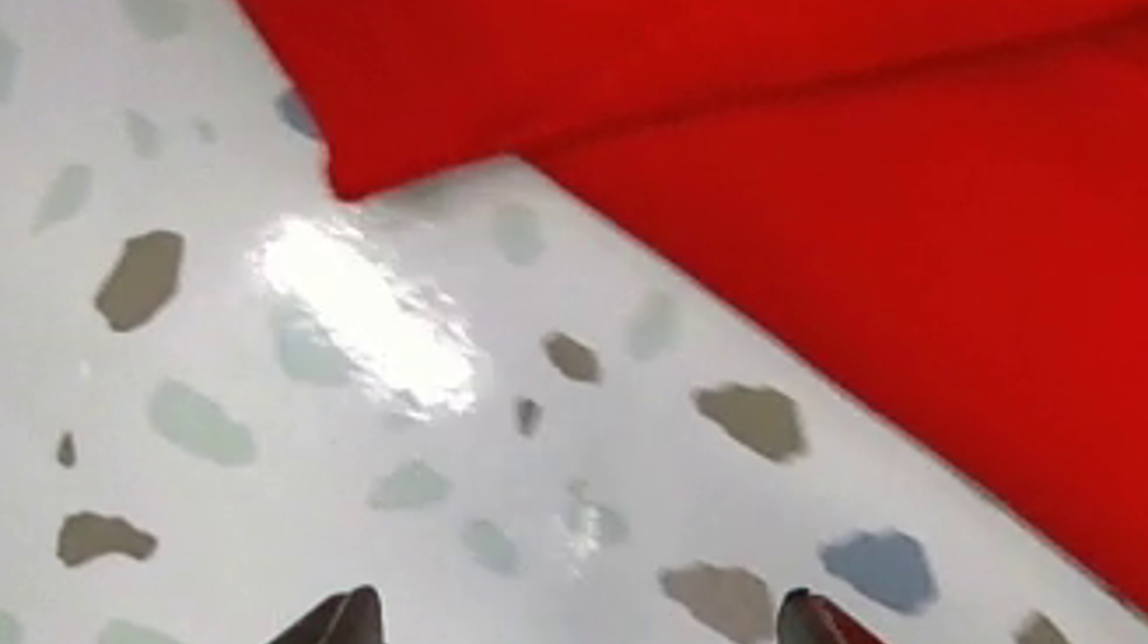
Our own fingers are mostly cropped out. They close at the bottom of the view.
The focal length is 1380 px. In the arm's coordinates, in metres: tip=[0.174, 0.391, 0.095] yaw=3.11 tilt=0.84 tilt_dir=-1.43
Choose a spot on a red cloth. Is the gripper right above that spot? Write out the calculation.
Red cloth: at (1114, 15)
Where the gripper would land: (669, 547)
Error right in the image: about 0.067 m
Error up in the image: about 0.082 m
Image right, in the arm's axes = (cos(yaw), sin(yaw)) = (cos(3.11), sin(3.11)) = (-1.000, 0.032)
Image up, in the arm's axes = (-sin(yaw), cos(yaw)) = (-0.032, -1.000)
Move = error right * image right + error up * image up = 0.067 * (-1.000, 0.032) + 0.082 * (-0.032, -1.000) = (-0.070, -0.080) m
New position = tip + move = (0.174, 0.391) + (-0.070, -0.080) = (0.104, 0.311) m
Length of the move = sqrt((-0.070)^2 + (-0.080)^2) = 0.106 m
Lined up (within 0.02 m)? 0.106 >= 0.02, so no
